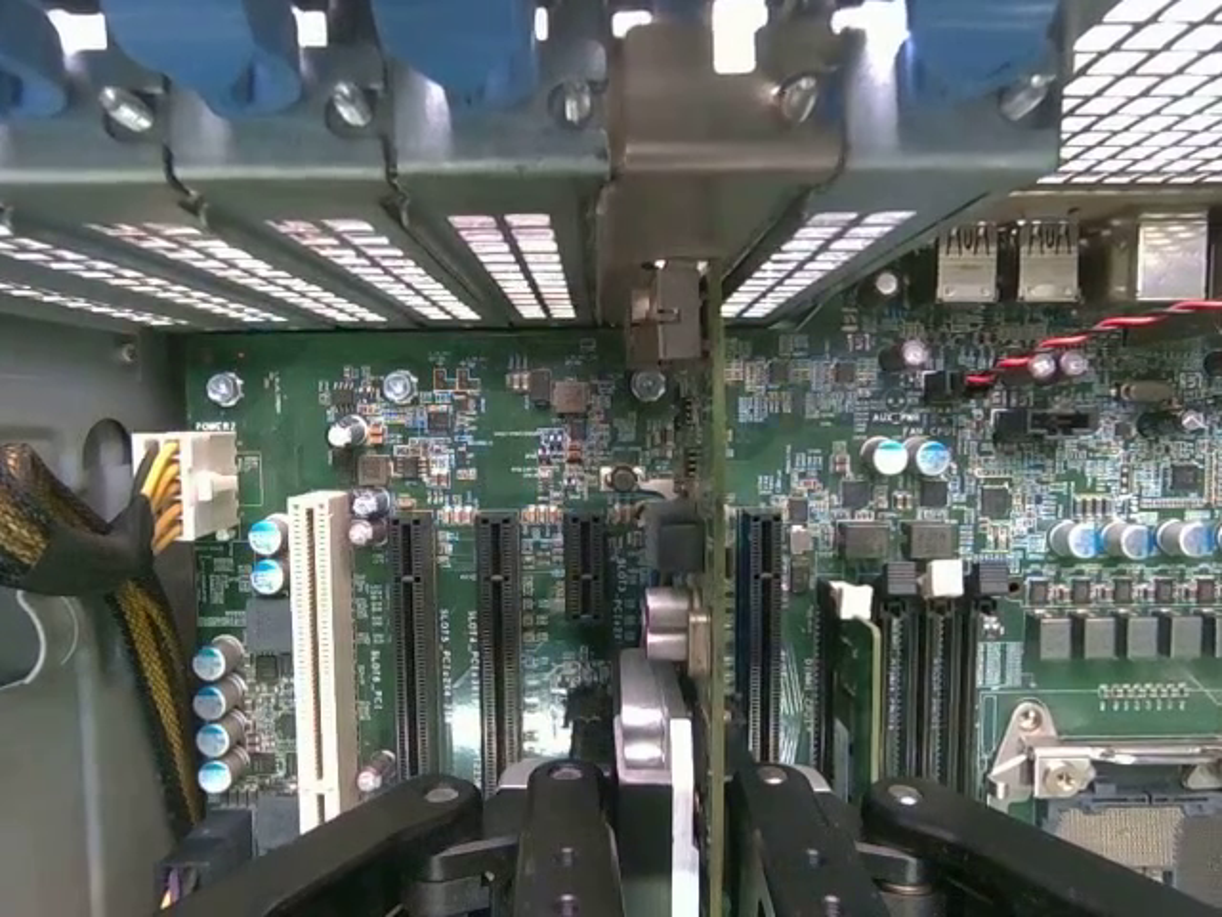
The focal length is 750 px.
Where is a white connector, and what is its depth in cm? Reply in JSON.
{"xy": [205, 453], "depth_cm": 16.4}
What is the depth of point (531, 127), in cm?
6.9
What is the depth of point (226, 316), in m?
0.15
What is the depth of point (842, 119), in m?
0.07
